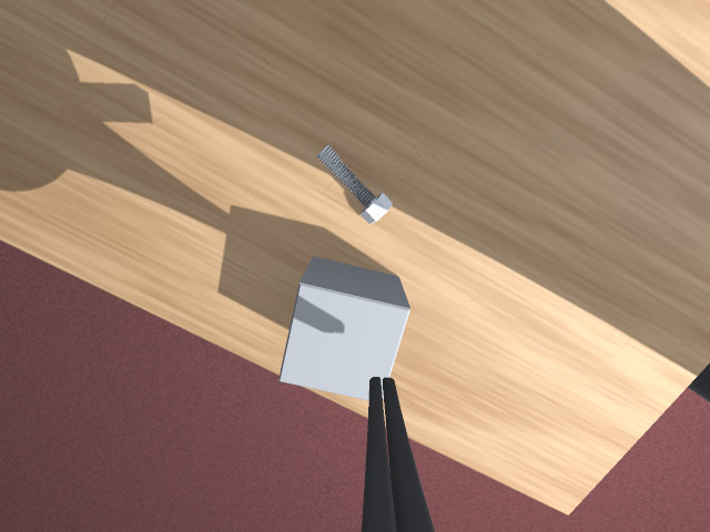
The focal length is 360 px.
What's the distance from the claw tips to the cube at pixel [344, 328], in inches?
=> 1.0in
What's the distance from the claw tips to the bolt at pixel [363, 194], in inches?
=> 3.2in
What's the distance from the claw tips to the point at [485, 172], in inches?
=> 4.2in
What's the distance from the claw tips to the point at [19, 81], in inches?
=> 8.0in
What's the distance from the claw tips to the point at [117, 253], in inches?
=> 5.8in
